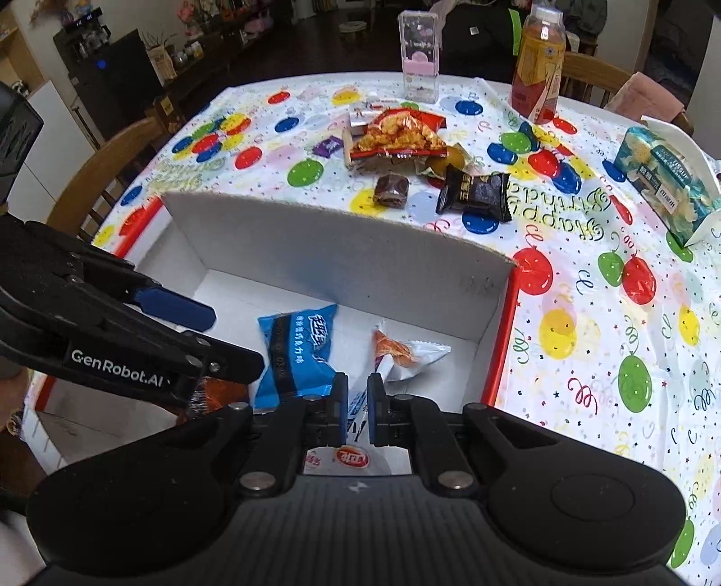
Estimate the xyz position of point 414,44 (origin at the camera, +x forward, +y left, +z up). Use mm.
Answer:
(362, -79, 352)

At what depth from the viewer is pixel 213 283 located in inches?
12.43

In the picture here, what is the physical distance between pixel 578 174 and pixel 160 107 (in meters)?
2.399

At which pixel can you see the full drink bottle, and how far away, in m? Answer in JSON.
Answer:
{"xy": [538, 67], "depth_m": 0.318}

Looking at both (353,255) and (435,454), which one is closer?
(435,454)

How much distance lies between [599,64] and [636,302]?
2.332ft

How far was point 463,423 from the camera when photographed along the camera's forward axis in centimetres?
8.3

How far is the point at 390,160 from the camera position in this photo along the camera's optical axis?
0.377 m

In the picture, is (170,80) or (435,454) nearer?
(435,454)

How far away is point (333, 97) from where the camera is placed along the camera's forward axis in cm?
47.7

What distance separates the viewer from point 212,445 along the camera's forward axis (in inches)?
2.50

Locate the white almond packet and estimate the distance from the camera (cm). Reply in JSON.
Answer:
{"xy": [405, 355], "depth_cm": 19.5}

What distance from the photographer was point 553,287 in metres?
0.268

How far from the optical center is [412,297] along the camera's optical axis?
0.771 feet

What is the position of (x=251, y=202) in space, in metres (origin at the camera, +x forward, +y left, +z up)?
(0.214, 0.071, 0.066)

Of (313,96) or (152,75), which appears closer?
(313,96)

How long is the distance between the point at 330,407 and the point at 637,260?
0.335 m

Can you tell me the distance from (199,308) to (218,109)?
0.516 m

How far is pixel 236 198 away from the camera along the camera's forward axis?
0.216 meters
